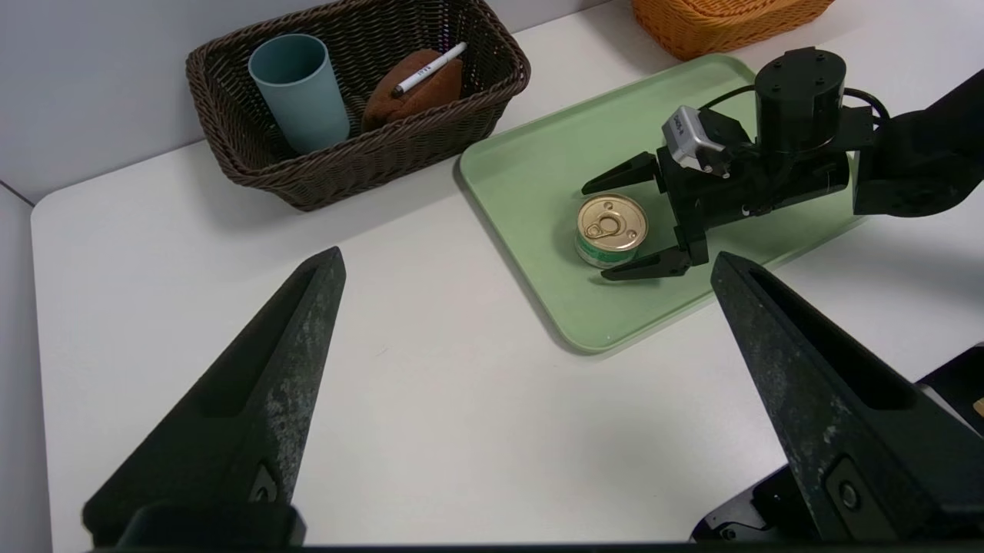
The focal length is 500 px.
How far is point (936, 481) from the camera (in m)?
0.064
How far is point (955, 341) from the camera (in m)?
0.433
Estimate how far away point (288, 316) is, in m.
0.096
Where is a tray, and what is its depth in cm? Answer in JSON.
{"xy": [527, 167], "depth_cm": 53.6}
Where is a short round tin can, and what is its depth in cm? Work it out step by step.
Location: (613, 225)
Endpoints: (607, 268), (615, 194)
Apparent span = √((615 − 607)² + (268 − 194)²) = 74 px
True span ≈ 7.1 cm
Depth = focal length × true span ÷ apparent span = 500 × 7.1 ÷ 74 = 48.0 cm
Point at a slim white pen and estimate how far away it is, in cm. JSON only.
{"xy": [411, 81], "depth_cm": 47.2}
